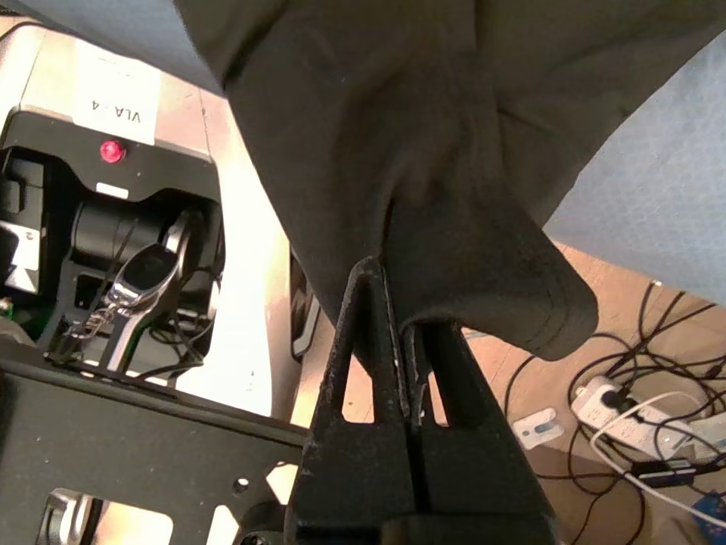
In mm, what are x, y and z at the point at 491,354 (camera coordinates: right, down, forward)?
(237, 152, 907)

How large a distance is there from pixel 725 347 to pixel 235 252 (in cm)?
81.1

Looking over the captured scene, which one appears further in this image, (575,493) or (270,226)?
(575,493)

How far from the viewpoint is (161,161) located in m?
0.562

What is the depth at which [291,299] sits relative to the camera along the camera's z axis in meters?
0.647

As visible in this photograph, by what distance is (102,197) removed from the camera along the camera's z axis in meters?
0.600

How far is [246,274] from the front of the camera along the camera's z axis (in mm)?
612

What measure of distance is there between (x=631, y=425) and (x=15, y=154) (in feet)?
3.429

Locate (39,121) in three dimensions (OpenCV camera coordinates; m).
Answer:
(-0.378, -0.176, 0.554)

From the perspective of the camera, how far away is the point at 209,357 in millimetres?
650

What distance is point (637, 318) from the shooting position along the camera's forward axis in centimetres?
82.8

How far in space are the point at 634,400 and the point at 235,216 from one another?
0.747 metres

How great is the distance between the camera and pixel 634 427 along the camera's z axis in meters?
0.881

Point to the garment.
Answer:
(392, 114)

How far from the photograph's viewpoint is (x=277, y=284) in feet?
2.055

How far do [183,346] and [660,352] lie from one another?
77.6cm

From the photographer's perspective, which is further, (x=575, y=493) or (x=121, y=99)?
(x=575, y=493)

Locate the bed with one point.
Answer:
[693, 151]

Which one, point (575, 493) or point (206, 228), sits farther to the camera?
point (575, 493)
